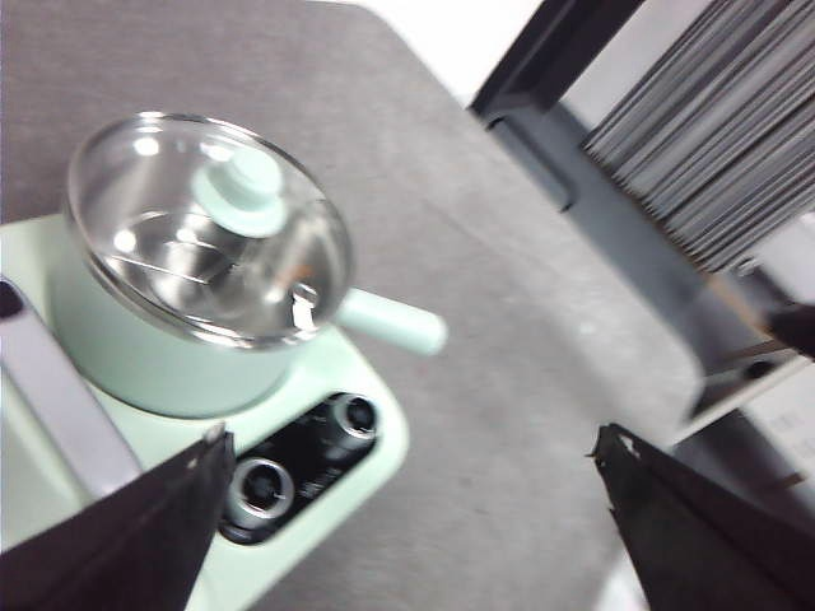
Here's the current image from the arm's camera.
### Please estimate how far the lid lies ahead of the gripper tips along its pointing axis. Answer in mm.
about 194 mm

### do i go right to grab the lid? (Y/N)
N

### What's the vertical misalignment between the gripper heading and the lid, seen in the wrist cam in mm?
up by 14 mm

